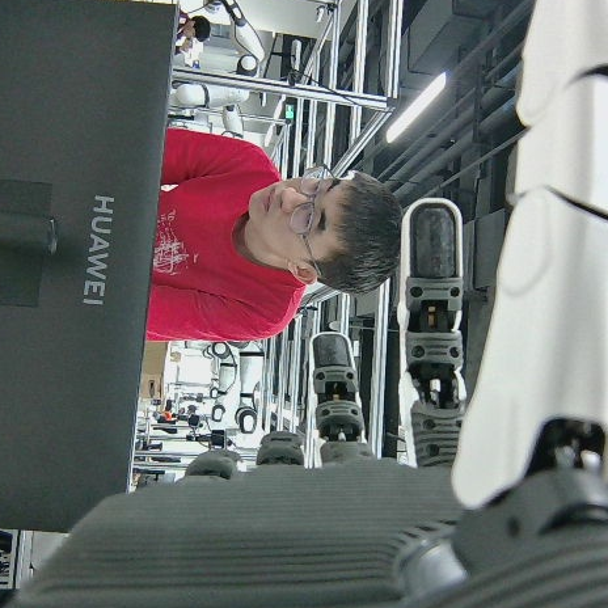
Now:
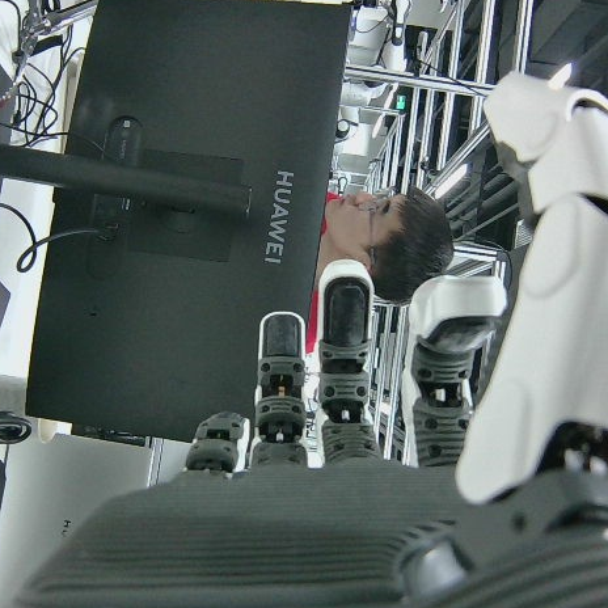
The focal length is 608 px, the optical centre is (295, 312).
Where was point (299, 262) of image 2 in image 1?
[126, 302]
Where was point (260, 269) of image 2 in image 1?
[78, 312]
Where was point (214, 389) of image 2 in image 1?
[28, 462]
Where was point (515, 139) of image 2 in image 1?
moved
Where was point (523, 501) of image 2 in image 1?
on the gripper
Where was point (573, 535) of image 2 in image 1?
on the gripper
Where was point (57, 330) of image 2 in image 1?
out of view
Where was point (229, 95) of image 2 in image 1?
[33, 107]
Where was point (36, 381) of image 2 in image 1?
out of view
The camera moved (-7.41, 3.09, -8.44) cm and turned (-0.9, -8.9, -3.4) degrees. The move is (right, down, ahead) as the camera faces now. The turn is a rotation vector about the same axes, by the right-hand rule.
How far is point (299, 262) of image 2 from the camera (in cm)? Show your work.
Same point in image 1: (126, 302)
Lens distortion: small
Without the rotation = (126, 302) rotated by (0.9, 8.9, 3.4) degrees = (225, 286)
Shift in x = 225 - 299 = -74 px
Pixels from centre = 225 - 295 = -70 px
Depth = (focal length * move right - pixels from centre * move ahead) / shift = (608 * (-7.41) - (-70) * (-8.44)) / (-74) = (-4505.28 - 590.8) / (-74) = -5096.08 / (-74) = 68.9 cm
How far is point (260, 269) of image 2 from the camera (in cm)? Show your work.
Same point in image 1: (78, 312)
Lens distortion: small
Without the rotation = (78, 312) rotated by (0.9, 8.9, 3.4) degrees = (180, 293)
Shift in x = 180 - 260 = -80 px
Pixels from centre = 180 - 295 = -115 px
Depth = (focal length * move right - pixels from centre * move ahead) / shift = (608 * (-7.41) - (-115) * (-8.44)) / (-80) = (-4505.28 - 970.6) / (-80) = -5475.88 / (-80) = 68.4 cm
